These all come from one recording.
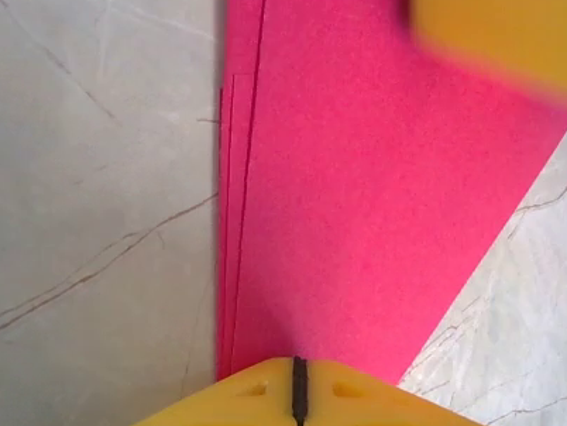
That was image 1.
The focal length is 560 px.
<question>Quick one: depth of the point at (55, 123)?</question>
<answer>6.9 centimetres.</answer>
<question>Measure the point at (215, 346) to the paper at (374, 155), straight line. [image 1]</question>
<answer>4.1 centimetres.</answer>
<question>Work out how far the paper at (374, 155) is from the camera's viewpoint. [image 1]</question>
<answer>9.5 centimetres.</answer>
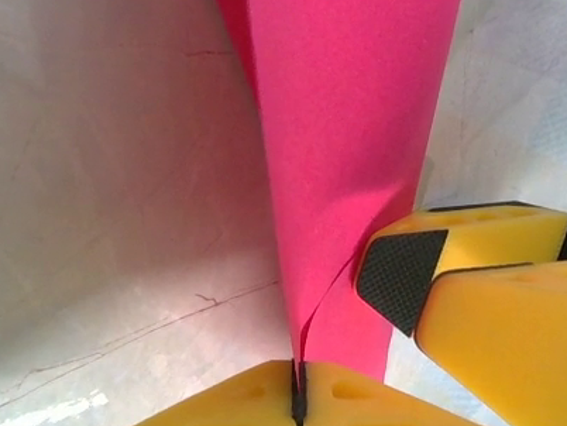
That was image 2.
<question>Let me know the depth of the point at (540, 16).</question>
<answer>16.3 centimetres.</answer>
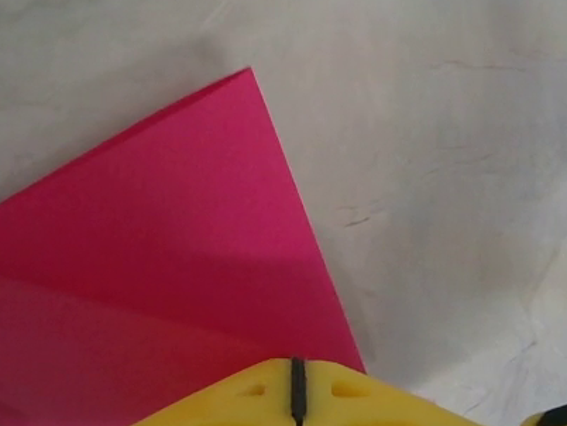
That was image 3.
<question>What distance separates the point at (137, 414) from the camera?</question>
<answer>11.0 centimetres.</answer>
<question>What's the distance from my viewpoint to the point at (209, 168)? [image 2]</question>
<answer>9.7 centimetres.</answer>
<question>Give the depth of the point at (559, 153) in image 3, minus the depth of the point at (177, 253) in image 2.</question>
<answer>13.1 centimetres.</answer>
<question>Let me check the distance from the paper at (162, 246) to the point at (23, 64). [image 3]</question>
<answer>4.1 centimetres.</answer>
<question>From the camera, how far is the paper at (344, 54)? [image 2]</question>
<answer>10.2 centimetres.</answer>
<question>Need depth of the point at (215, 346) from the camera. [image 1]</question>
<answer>8.8 centimetres.</answer>
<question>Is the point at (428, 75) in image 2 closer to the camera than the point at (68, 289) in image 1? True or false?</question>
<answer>False.</answer>
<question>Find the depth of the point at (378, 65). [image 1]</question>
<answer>9.2 centimetres.</answer>
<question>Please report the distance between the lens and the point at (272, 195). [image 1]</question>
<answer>8.7 centimetres.</answer>
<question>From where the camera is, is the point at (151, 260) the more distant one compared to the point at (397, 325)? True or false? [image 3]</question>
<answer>False.</answer>
